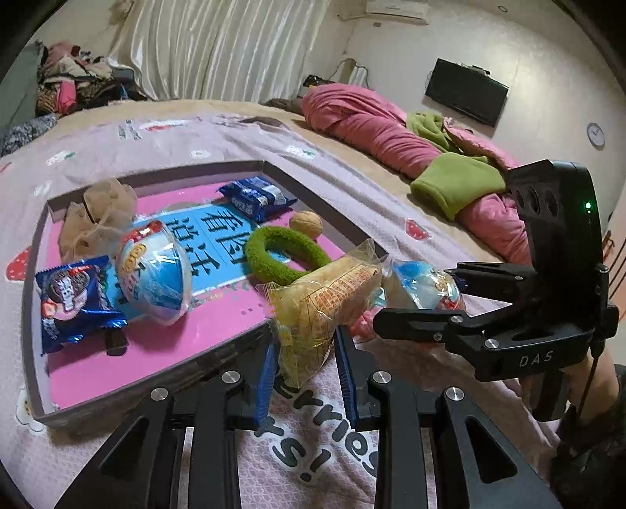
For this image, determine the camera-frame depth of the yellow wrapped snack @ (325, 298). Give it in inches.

4.6

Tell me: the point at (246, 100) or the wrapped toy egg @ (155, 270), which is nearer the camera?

wrapped toy egg @ (155, 270)

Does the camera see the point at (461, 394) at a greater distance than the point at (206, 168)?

Nope.

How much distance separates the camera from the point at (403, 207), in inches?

17.2

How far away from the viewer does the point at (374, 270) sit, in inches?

5.7

